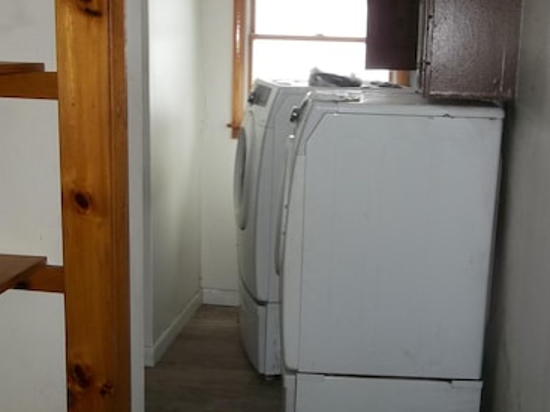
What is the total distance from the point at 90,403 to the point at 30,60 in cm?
77

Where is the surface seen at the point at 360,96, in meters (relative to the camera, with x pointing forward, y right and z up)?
(2.73, 0.31, 0.39)

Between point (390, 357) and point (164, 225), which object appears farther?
point (164, 225)

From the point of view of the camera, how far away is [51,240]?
171 cm

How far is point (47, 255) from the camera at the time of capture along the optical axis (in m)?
1.71

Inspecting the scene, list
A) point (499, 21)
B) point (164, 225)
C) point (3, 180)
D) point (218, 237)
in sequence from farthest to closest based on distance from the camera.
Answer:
point (218, 237)
point (164, 225)
point (499, 21)
point (3, 180)

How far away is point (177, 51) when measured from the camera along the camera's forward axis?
383 cm

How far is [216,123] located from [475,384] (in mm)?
2300

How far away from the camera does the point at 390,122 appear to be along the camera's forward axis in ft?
8.26

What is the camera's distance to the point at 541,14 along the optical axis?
82.4 inches

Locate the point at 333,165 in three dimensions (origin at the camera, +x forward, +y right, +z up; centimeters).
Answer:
(257, 20, 14)

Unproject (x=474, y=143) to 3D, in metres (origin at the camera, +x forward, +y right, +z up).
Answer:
(2.51, 0.66, 0.21)

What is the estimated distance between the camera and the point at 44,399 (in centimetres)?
178

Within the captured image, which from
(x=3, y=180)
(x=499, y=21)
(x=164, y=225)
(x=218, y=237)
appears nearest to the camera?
(x=3, y=180)

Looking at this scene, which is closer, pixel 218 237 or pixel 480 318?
pixel 480 318

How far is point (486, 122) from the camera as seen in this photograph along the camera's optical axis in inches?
98.2

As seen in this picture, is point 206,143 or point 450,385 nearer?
point 450,385

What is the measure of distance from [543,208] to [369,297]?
2.68 ft

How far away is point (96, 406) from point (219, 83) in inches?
113

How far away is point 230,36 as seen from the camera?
14.0 ft

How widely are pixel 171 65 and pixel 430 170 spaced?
1.68 m

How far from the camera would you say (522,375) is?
2.14m

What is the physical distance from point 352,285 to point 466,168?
1.82 feet
